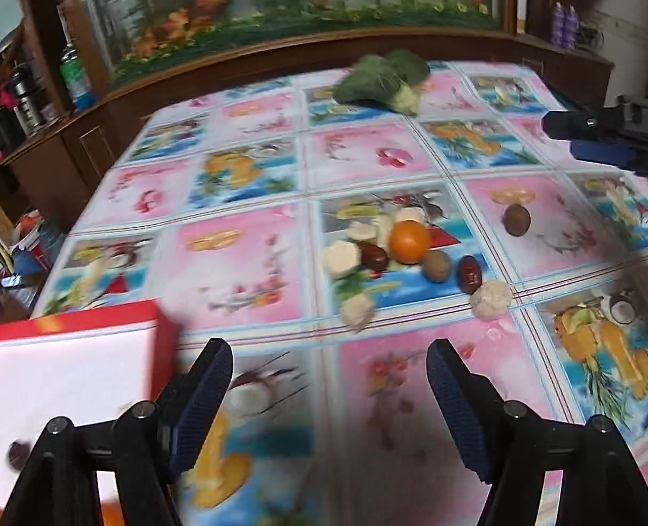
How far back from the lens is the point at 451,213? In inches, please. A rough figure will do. 11
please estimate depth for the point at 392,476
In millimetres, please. 147
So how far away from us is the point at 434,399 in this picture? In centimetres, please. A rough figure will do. 17
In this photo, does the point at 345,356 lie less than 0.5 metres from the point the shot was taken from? Yes
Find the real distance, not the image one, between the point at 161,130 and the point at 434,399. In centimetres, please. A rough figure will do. 56
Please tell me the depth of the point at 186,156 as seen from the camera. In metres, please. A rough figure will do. 0.42
